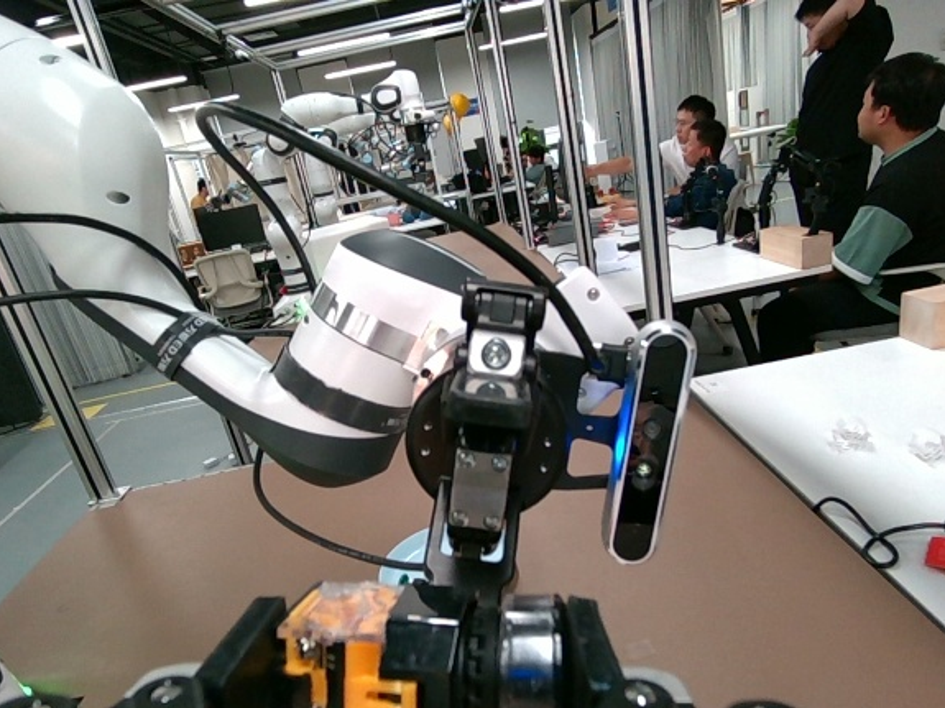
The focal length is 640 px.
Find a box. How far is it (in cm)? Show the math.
Pixel: (786, 245)
Opposite edges: (796, 225), (796, 266)
Apparent span = 266 - 225 = 41 px
Real span: about 12.5 cm
Distance = focal length * real span / apparent span = 640 * 12.5 / 41 = 195.1 cm
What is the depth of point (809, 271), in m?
1.829
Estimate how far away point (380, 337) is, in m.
0.354
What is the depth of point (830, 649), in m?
0.611
